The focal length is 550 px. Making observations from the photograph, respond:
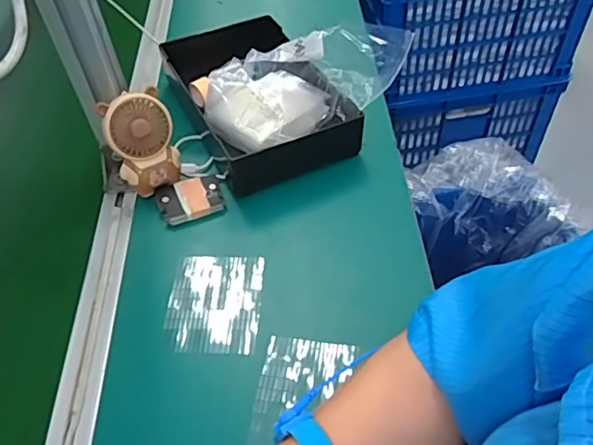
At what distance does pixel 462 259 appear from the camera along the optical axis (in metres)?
0.82

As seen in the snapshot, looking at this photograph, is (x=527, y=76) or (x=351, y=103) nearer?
(x=351, y=103)

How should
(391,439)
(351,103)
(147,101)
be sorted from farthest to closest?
(351,103) > (147,101) > (391,439)

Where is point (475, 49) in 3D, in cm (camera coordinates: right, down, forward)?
(38.0, -36.7, 116.6)

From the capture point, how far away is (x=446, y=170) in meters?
0.80

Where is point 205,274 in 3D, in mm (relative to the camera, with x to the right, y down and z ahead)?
(-89, 51, 541)

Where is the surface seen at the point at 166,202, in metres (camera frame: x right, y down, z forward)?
(-0.138, -0.021, 0.587)

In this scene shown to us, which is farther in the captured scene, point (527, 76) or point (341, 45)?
point (527, 76)

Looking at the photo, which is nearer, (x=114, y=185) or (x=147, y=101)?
(x=147, y=101)

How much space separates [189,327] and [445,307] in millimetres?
231

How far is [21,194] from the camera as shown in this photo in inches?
27.42

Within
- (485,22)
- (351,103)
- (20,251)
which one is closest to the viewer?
(351,103)

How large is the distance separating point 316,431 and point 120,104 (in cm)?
36.8

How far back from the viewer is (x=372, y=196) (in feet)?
2.02

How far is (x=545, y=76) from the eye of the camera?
48.28 inches

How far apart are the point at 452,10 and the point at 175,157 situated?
29.35 inches

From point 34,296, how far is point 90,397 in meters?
0.29

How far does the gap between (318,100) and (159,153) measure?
19.7 centimetres

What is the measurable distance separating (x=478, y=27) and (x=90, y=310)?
96.1 cm

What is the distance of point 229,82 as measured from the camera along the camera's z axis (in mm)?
604

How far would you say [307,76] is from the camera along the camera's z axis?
0.67 meters

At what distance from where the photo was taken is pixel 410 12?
1.08m

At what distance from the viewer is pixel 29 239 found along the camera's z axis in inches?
27.65
